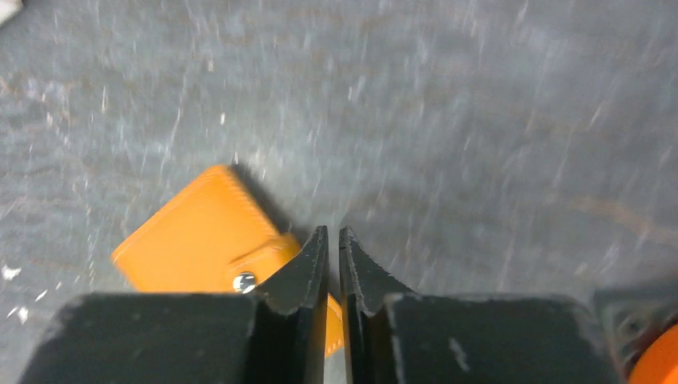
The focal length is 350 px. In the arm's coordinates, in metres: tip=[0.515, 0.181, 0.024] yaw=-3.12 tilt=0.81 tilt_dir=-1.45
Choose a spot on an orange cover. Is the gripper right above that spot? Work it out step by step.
Orange cover: pixel (210, 239)
Spot straight below the gripper: (338, 224)
Offset right in the picture ≈ -0.061 m
Offset up in the picture ≈ -0.007 m
Picture right, in the arm's axes = (cos(yaw), sin(yaw)) = (cos(-3.12), sin(-3.12)) = (-1.000, -0.022)
Picture up, in the arm's axes = (-sin(yaw), cos(yaw)) = (0.022, -1.000)
Move = offset right × picture right + offset up × picture up = -0.061 × (-1.000, -0.022) + (-0.007) × (0.022, -1.000) = (0.061, 0.008) m
Target = tip + move = (0.515, 0.181) + (0.061, 0.008) = (0.576, 0.189) m
Length of the move = √(0.061² + 0.008²) = 0.062 m
Lined up (within 0.02 m)? 0.062 ≥ 0.02, so no
